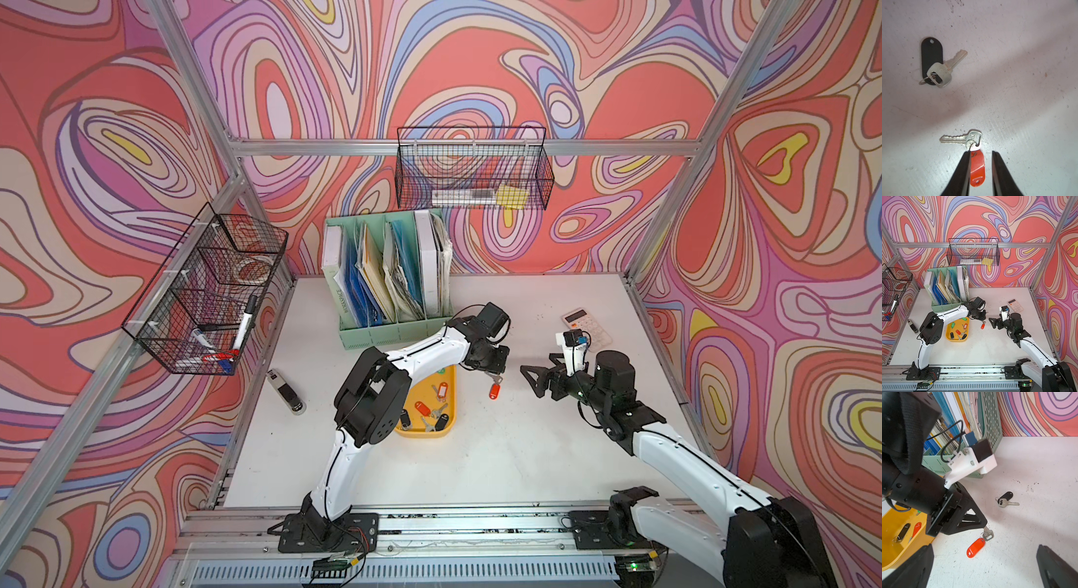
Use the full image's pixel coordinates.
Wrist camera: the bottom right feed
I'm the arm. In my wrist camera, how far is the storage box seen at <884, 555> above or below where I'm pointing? The gripper's vertical error to the storage box seen at <884, 555>, expressed in its own frame, is 0.177 metres down.
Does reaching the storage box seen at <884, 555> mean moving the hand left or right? To center on the storage box seen at <884, 555>, the arm must translate left.
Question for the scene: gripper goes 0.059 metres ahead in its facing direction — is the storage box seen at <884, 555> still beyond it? Yes.
